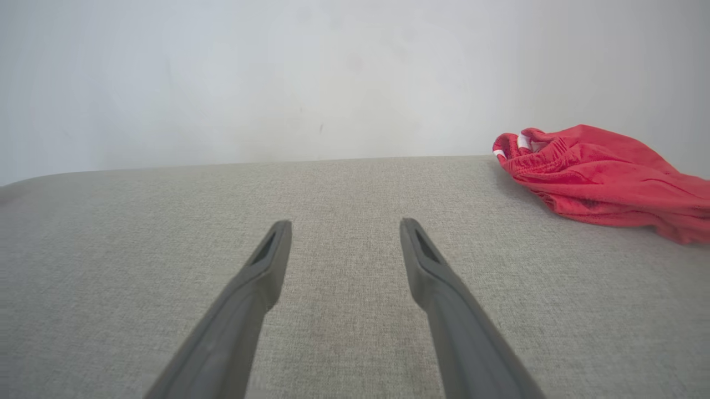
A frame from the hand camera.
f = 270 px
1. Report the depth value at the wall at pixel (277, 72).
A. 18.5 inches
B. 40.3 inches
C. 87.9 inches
A
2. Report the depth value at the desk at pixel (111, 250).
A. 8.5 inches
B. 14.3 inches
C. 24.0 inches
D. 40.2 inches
A
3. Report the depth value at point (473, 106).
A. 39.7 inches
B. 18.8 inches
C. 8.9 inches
B
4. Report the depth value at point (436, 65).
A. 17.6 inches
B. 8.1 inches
A
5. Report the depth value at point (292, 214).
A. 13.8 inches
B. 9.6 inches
B
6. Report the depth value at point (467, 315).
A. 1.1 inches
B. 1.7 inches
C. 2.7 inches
C
